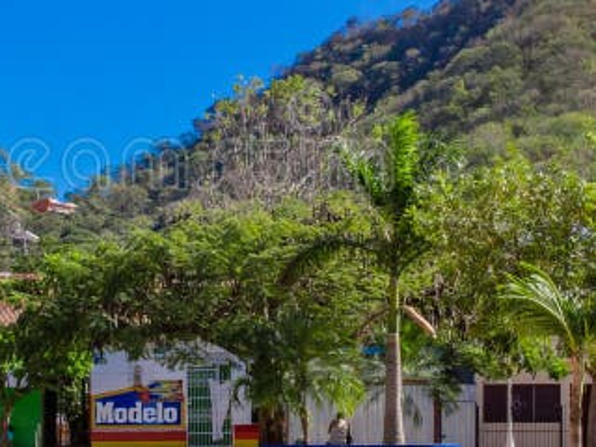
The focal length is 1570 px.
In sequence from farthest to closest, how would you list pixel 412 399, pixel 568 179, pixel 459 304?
pixel 412 399, pixel 459 304, pixel 568 179

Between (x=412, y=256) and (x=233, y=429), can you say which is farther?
(x=233, y=429)

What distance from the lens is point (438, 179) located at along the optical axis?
25989 millimetres

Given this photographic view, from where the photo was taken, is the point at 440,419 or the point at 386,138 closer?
the point at 386,138

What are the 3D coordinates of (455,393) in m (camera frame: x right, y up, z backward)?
(3.36, -3.64, -34.30)

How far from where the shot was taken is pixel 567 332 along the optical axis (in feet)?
56.7

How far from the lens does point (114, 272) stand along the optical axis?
30.3 meters

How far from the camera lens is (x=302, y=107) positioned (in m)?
64.2

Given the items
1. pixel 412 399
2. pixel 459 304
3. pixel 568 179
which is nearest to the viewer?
pixel 568 179

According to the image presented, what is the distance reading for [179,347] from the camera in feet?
109

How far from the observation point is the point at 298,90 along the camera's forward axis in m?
64.2

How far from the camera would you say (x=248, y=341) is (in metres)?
29.4

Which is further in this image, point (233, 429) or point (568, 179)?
point (233, 429)

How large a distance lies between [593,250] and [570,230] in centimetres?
48

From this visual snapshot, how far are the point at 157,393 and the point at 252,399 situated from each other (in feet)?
23.8

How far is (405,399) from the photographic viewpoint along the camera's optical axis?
35.0 meters

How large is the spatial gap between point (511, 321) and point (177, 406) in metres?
19.8

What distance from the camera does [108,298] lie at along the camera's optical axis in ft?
100

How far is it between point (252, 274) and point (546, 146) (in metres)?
35.6

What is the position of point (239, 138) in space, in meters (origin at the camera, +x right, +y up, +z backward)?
(-2.39, 3.45, -64.14)

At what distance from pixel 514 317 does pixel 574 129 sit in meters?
51.9

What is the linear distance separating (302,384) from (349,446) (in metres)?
2.08

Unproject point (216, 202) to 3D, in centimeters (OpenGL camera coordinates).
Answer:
(-274, 72, -5332)
